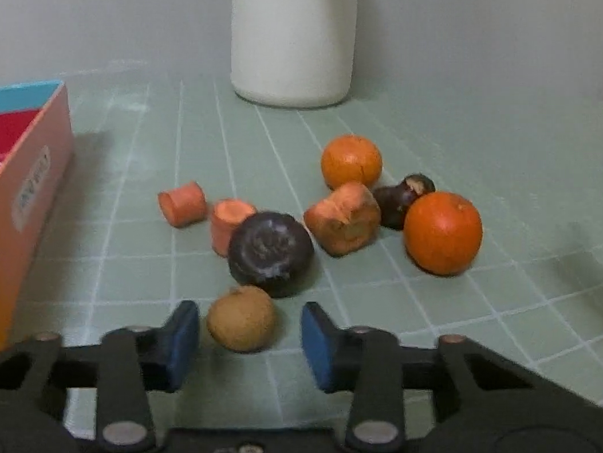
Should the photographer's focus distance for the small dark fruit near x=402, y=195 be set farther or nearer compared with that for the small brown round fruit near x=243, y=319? Farther.
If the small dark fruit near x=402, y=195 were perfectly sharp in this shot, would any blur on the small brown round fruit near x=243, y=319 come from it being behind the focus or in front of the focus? In front of the focus.
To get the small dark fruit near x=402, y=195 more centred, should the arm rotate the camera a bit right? Yes.
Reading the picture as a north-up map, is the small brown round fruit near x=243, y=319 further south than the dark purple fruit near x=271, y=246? Yes.
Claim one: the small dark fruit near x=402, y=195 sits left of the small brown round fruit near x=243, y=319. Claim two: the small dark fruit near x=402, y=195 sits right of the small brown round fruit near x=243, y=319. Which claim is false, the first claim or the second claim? The first claim.
